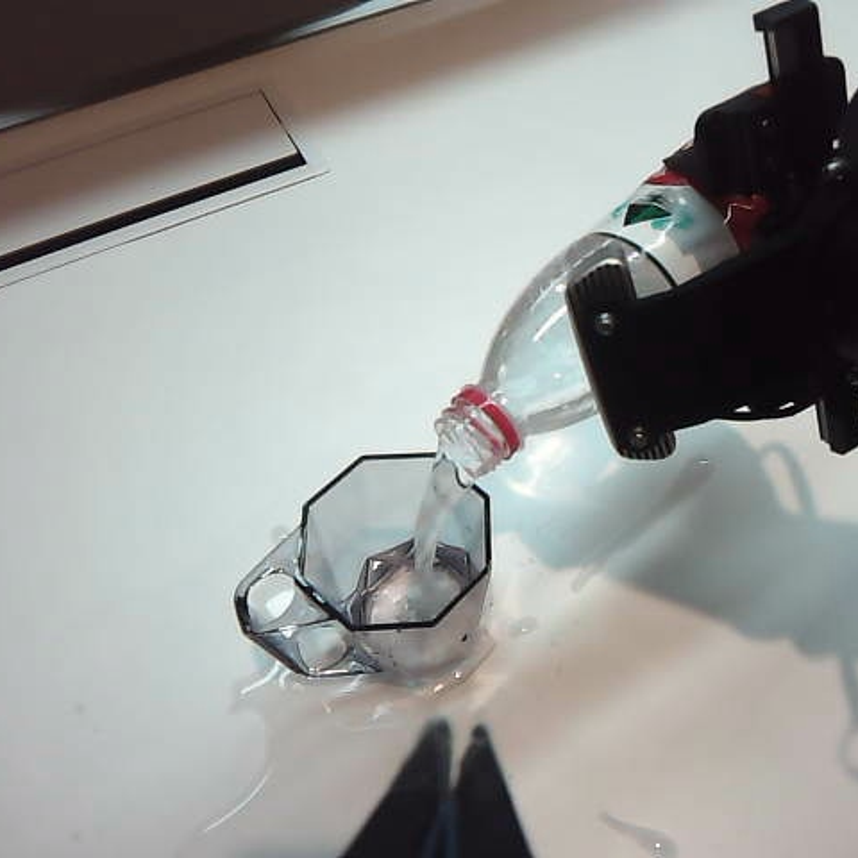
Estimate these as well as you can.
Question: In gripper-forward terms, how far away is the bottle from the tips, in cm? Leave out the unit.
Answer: 22

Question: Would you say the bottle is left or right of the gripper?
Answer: right

